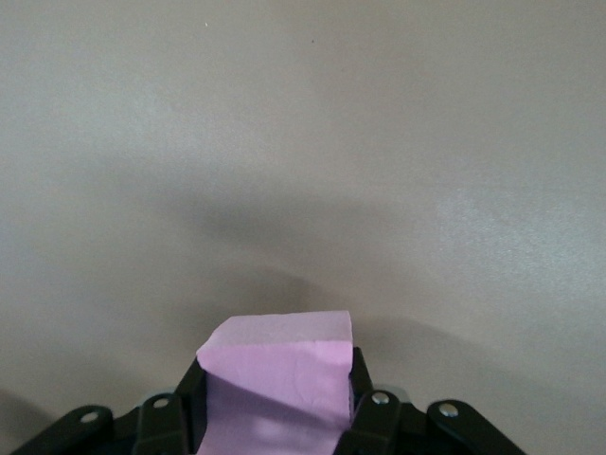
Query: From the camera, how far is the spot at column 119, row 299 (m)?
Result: 0.285
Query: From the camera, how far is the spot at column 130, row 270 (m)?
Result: 0.282
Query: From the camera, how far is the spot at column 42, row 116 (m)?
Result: 0.298
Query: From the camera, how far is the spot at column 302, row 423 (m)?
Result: 0.133
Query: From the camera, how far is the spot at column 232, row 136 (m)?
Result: 0.262
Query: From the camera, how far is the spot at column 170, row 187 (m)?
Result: 0.273
